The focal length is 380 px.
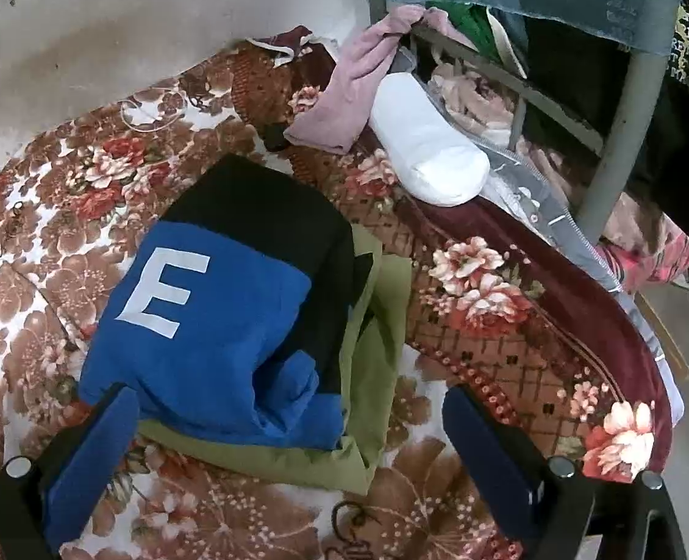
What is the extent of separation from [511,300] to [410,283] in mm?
146

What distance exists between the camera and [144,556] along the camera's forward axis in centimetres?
29.7

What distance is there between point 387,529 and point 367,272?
0.30m

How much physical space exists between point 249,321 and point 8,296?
656 mm

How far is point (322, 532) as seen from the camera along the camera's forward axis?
322mm

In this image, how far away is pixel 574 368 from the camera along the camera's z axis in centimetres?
35.8

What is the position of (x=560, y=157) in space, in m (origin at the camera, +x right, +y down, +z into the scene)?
(0.381, -0.209, 0.547)

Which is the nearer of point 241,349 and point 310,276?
point 241,349

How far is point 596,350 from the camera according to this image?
35.8 centimetres

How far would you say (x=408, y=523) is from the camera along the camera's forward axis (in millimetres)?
315

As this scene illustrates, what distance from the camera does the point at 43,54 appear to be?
653 mm

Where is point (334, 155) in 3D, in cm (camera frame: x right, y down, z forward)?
(-1.7, -25.8, 74.8)

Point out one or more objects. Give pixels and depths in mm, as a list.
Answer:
- olive garment (380, 328): 460 mm

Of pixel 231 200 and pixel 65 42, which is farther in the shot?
pixel 65 42

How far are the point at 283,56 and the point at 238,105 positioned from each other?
0.679 ft

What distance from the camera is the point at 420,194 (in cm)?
59.5

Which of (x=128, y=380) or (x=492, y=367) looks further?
(x=492, y=367)

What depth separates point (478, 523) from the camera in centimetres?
29.2
